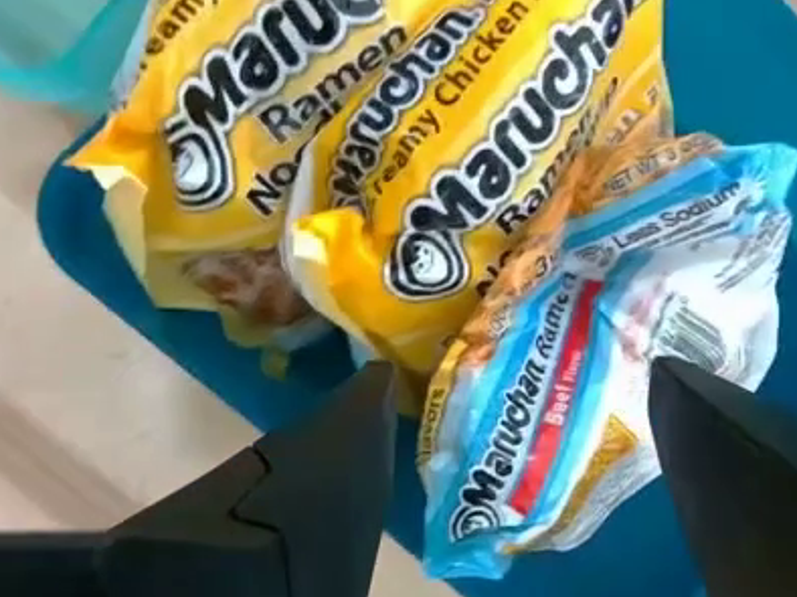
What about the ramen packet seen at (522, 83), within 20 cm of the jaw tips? yes
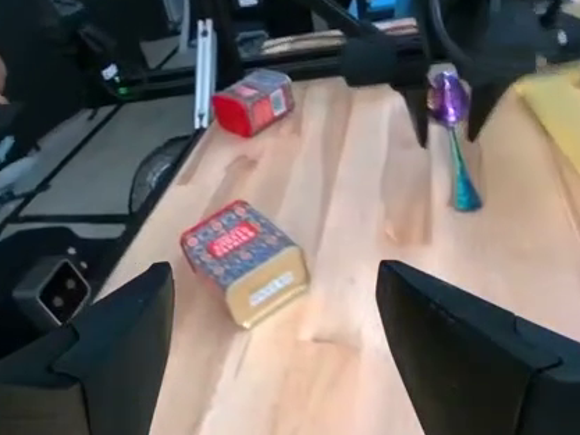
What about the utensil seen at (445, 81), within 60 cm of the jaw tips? yes
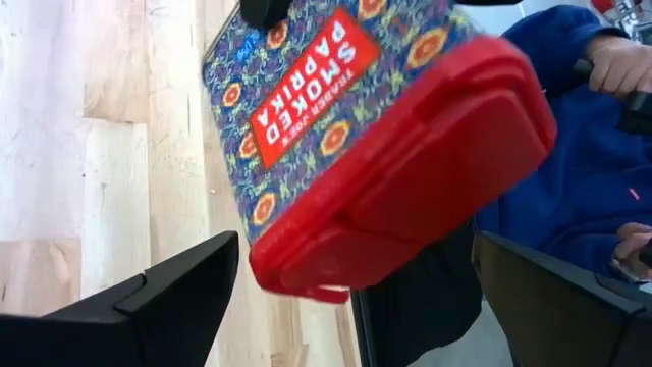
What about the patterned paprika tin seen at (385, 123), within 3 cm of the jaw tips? no
